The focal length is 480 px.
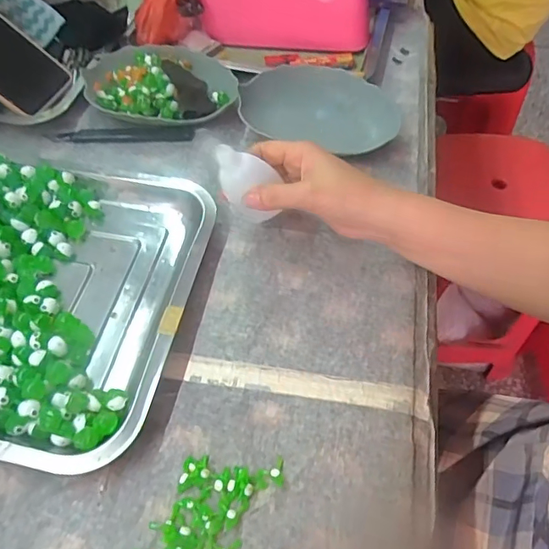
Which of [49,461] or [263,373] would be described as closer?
[49,461]

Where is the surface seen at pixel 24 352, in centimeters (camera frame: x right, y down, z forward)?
(-18.2, 5.7, 35.0)

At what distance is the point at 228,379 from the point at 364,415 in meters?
0.104

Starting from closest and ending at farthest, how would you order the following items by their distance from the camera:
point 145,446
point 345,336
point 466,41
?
point 145,446, point 345,336, point 466,41

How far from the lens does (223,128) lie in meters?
0.517

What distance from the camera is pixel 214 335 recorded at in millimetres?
383

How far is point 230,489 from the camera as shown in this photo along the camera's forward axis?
315mm

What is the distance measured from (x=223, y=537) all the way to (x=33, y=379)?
0.167 metres

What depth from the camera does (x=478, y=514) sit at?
0.386 meters

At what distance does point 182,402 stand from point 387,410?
0.149 meters

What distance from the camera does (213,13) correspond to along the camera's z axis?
576 mm

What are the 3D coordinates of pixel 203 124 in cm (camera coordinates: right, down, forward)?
(-7.5, -15.8, 50.8)

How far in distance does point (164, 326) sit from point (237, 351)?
5.9 centimetres

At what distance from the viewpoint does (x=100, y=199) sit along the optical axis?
0.457 m

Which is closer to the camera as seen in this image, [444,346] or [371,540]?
[371,540]

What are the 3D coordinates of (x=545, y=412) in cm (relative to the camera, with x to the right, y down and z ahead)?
(24.1, 12.3, 43.0)

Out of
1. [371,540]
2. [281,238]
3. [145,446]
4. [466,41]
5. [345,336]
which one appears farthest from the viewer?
[466,41]

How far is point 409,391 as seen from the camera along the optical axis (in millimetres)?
358

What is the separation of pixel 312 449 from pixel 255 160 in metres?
0.219

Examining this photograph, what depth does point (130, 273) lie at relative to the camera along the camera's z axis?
0.415 m

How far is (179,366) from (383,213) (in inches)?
7.69

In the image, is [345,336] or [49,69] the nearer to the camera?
[345,336]

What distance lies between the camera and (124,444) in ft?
1.037
